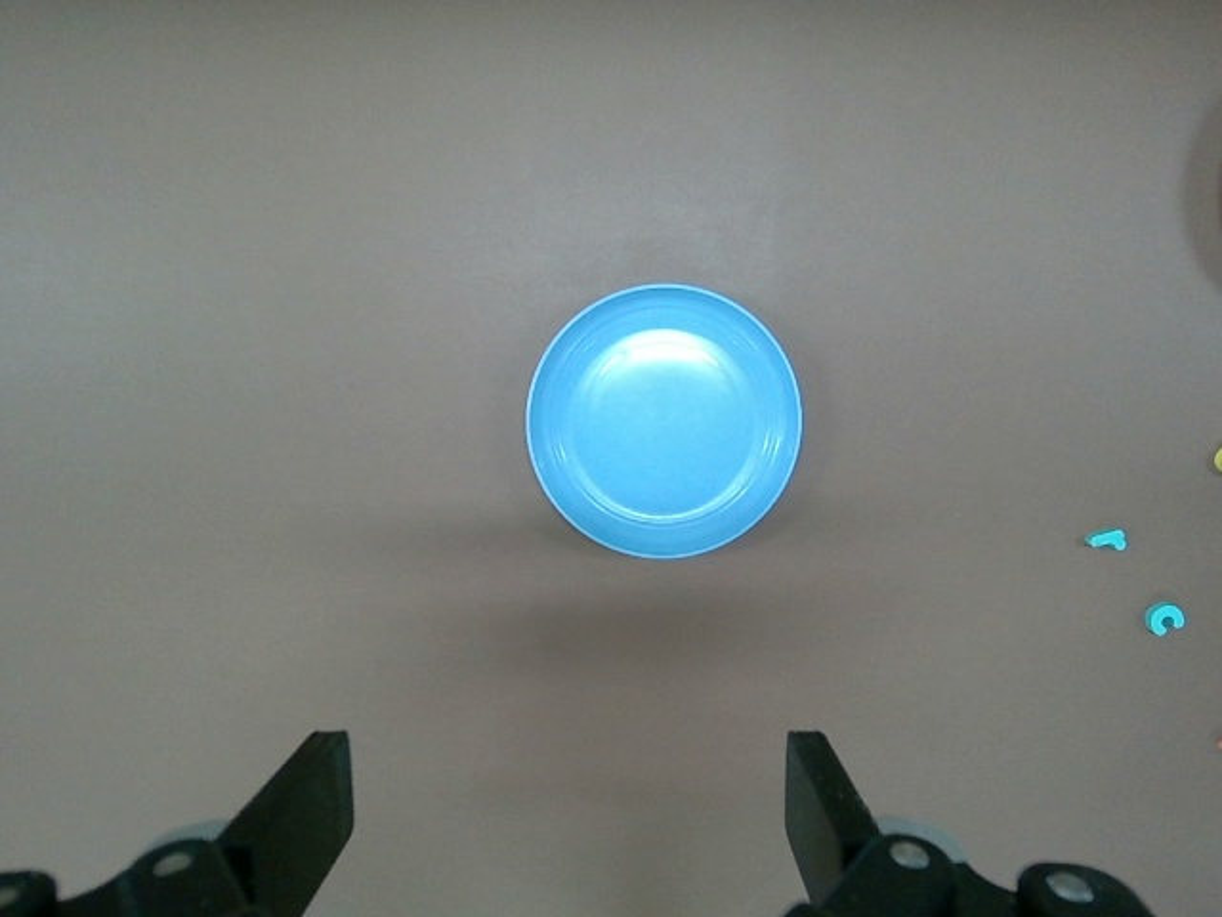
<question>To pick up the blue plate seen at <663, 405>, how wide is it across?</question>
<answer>197 mm</answer>
